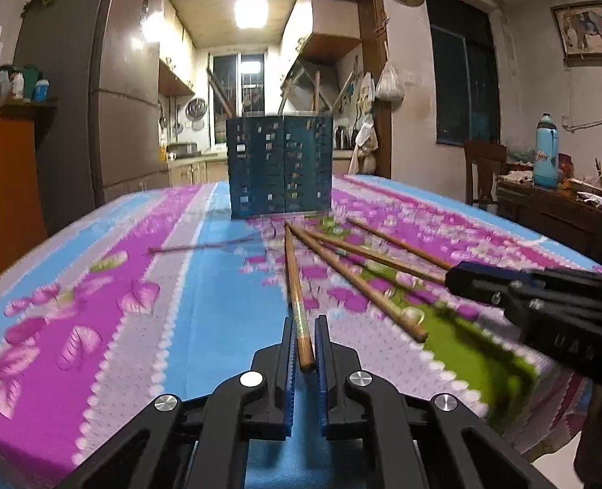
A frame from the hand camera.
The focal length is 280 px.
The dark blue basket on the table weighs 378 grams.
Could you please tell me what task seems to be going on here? Picking up wooden sticks
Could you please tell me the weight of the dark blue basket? 378 grams
How much extra distance from the camera does point 259,53 have compared with point 514,88 (centimeters)? Answer in JSON. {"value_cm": 157.6}
Farther one, the thin dark twig at pixel 201,246 or the dark blue slotted utensil holder at pixel 280,167? Answer in JSON. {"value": "dark blue slotted utensil holder"}
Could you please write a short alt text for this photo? A black gripper reaches toward wooden sticks on a colourful floral tablecloth, with a dark blue basket behind them.
Please report the distance between the lens and the flowered tablecloth at pixel 78,305. (Unit: centimeters) Answer in JSON. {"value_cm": 16.4}
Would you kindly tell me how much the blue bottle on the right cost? I'm sorry, but the photo doesn't show what the bottle cost.
